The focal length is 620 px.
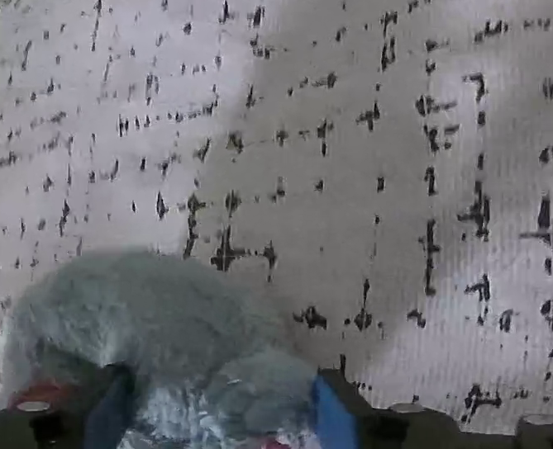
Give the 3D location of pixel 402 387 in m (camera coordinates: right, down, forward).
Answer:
(0.035, 0.044, 0.163)

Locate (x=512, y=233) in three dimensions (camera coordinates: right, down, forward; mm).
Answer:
(62, 2, 154)

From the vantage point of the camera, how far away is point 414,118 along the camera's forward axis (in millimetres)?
187

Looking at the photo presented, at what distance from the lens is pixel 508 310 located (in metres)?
0.148

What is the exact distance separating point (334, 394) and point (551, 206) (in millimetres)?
78

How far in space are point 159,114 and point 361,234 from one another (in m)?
0.126

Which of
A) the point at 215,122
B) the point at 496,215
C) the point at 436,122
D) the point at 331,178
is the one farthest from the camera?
the point at 215,122

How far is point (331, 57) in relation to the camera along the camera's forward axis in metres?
0.221

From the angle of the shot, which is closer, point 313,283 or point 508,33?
point 508,33

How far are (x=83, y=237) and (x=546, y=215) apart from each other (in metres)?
0.212

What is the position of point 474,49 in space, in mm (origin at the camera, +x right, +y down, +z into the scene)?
(62, -54, 179)

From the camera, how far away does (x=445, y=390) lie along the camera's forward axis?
15.3 cm

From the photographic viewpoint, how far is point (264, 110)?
0.233m

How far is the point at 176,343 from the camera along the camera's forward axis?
0.138 metres

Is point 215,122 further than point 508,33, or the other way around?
point 215,122

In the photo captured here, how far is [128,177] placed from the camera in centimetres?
27.4

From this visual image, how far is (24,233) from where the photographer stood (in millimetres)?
321

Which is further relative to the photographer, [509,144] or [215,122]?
[215,122]

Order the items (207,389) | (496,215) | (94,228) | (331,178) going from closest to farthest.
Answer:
(207,389) < (496,215) < (331,178) < (94,228)

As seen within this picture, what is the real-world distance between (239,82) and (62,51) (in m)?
0.160

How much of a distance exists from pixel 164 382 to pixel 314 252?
0.079 meters

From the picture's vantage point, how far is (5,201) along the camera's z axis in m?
0.342

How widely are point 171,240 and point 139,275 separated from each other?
9.4 cm
